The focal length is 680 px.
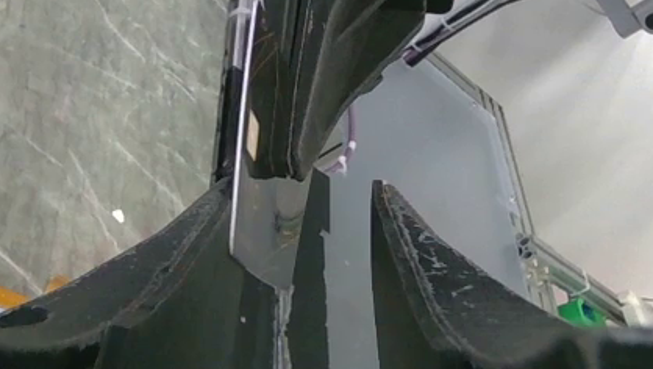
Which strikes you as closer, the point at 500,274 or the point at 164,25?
the point at 164,25

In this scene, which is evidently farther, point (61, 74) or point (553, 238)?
point (553, 238)

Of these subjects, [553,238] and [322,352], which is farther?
[553,238]

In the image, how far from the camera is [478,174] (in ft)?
3.15

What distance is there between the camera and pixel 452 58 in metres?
1.25

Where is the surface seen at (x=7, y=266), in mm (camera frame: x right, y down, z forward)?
(-184, 47, 397)

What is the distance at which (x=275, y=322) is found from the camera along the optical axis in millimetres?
531

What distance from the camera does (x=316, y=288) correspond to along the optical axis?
0.58 meters

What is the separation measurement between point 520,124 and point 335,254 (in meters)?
0.94

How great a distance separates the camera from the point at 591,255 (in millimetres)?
2051

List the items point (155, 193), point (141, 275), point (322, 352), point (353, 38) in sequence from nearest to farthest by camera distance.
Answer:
point (141, 275)
point (353, 38)
point (155, 193)
point (322, 352)

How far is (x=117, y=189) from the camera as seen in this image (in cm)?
47.9

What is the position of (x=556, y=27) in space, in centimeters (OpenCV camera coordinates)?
(42.3, -28.8, 120.7)

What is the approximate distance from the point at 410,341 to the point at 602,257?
2.18m

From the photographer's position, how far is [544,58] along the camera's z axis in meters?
1.28

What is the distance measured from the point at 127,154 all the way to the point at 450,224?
447 mm

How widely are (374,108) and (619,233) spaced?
1402 millimetres

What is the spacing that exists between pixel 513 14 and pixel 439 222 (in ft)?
1.76

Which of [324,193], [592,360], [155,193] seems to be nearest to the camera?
[592,360]

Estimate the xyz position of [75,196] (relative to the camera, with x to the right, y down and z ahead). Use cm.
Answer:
(-16.6, 0.7, 45.1)

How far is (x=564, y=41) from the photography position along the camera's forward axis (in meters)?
1.24

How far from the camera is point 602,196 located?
175.5 centimetres

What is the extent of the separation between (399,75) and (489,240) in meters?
0.25
